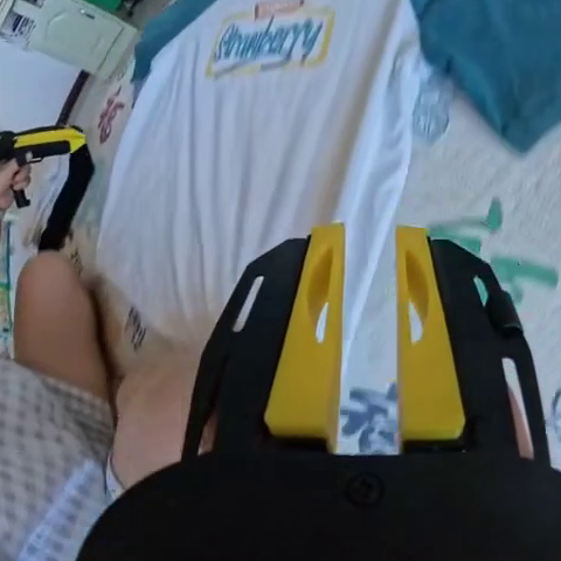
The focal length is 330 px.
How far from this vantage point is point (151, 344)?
507 mm

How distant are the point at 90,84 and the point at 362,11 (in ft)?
9.528

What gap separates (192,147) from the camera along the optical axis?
441 millimetres

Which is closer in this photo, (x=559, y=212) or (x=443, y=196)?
(x=559, y=212)

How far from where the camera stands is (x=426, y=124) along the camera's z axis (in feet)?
0.798

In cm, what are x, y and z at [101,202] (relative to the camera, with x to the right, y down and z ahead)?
(-39.5, -15.1, 66.1)

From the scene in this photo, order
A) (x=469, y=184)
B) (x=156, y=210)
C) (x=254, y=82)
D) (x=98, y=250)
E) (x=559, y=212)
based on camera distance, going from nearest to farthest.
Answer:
(x=559, y=212)
(x=469, y=184)
(x=254, y=82)
(x=156, y=210)
(x=98, y=250)

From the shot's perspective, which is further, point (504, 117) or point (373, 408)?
point (373, 408)

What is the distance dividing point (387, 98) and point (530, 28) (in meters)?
0.157

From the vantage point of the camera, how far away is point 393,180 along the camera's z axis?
26.3 cm

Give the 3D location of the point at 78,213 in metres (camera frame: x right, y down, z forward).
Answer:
(-0.512, -0.146, 0.751)

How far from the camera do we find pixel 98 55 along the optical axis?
1799 mm

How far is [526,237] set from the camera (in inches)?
7.67

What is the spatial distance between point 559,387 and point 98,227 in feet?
2.580

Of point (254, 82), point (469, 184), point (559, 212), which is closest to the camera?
point (559, 212)

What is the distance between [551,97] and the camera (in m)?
0.172

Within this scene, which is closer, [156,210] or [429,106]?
[429,106]

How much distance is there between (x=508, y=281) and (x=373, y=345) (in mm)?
125

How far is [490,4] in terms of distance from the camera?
194 millimetres

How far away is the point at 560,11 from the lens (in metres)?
0.152

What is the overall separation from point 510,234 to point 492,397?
20.2 cm

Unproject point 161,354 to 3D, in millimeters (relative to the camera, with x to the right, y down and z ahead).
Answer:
(-180, 111, 486)
